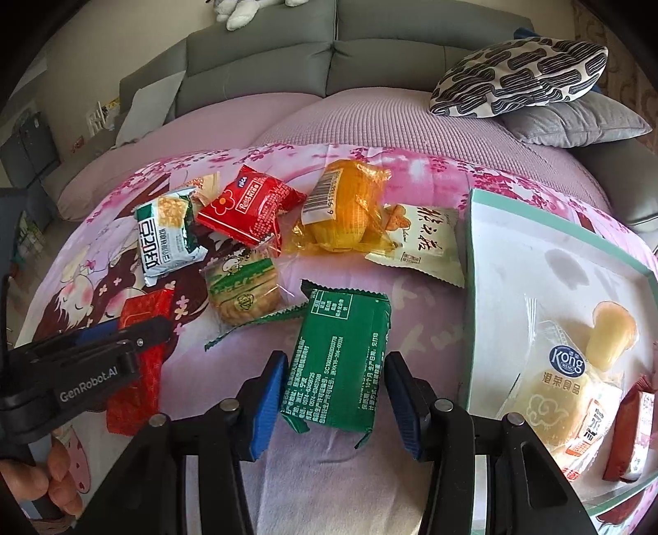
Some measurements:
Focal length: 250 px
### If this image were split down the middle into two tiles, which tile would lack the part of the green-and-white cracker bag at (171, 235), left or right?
Right

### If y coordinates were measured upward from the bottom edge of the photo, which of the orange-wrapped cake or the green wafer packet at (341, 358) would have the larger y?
The orange-wrapped cake

